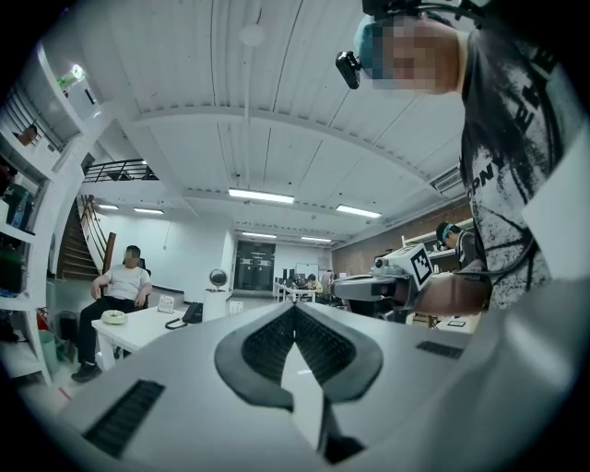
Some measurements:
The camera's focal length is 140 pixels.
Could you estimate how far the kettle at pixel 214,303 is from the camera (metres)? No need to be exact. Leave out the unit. 0.69
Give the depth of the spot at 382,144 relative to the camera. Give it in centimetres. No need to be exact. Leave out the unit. 162
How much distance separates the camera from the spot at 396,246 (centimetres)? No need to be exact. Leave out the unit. 356
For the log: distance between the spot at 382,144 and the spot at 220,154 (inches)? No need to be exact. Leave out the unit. 98
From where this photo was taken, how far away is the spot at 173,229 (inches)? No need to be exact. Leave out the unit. 139
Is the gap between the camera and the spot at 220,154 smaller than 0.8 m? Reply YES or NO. NO.
